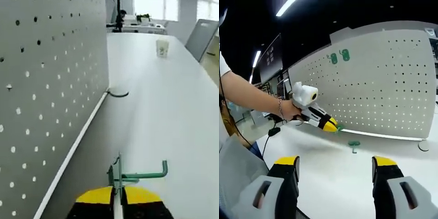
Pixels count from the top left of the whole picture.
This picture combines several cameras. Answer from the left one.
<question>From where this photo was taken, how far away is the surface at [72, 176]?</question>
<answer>Looks like 0.21 m.</answer>
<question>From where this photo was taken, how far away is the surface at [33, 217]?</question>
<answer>Looks like 0.14 m.</answer>
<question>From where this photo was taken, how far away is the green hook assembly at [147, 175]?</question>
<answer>Looks like 0.20 m.</answer>
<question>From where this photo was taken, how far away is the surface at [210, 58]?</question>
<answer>Looks like 3.74 m.</answer>
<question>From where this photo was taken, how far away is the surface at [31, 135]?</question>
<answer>Looks like 0.15 m.</answer>
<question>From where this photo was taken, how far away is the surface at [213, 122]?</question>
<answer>Looks like 0.29 m.</answer>
